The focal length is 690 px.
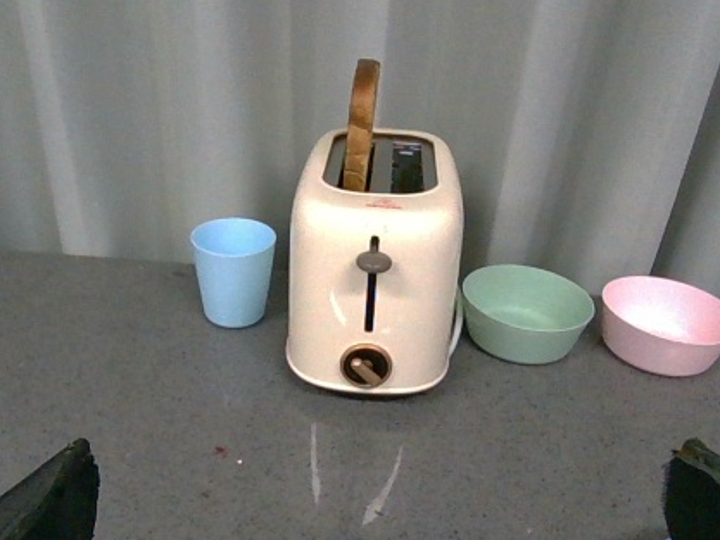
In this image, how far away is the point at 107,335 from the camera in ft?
2.009

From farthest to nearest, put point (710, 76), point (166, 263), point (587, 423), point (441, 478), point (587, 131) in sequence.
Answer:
point (166, 263) → point (587, 131) → point (710, 76) → point (587, 423) → point (441, 478)

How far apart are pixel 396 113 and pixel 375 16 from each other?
0.095m

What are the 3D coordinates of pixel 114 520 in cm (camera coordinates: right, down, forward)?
(-15.7, 16.1, 42.2)

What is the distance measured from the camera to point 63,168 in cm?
69.1

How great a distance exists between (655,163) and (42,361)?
0.579 metres

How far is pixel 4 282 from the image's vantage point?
689 mm

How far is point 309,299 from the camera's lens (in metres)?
0.508

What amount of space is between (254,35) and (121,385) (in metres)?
0.339

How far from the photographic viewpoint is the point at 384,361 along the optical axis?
20.28 inches

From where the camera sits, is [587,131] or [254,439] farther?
[587,131]

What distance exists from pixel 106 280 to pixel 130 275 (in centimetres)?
2.5

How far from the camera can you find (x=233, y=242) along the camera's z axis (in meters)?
0.659

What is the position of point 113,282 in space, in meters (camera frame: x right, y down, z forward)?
(-0.257, 0.013, 0.703)

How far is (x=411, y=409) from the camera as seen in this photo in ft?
1.799

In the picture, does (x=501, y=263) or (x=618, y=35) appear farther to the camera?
(x=501, y=263)

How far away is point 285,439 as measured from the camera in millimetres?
505

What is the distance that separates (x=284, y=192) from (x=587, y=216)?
31.5 cm

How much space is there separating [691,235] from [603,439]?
297 millimetres

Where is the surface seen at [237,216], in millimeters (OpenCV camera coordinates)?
(-128, -55, 713)

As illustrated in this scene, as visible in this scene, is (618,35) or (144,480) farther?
(618,35)

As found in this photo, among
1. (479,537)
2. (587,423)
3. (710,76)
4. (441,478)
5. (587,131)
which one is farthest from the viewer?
(587,131)

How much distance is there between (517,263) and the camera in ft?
2.448
